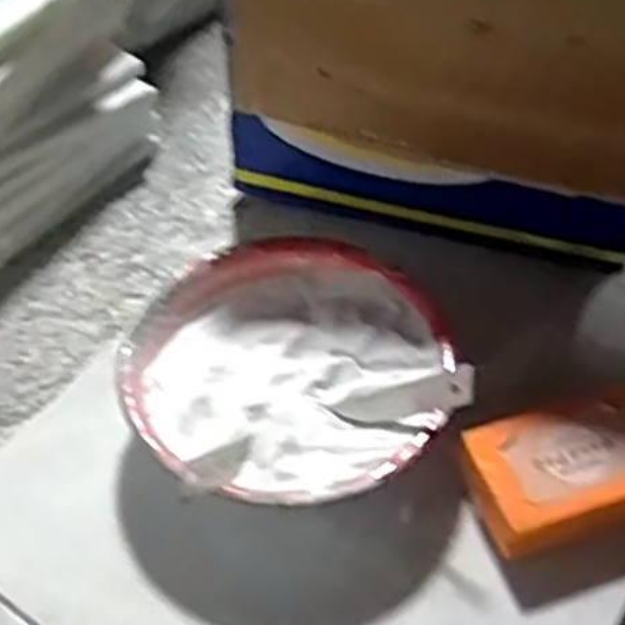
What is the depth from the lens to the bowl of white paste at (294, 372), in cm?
52.4
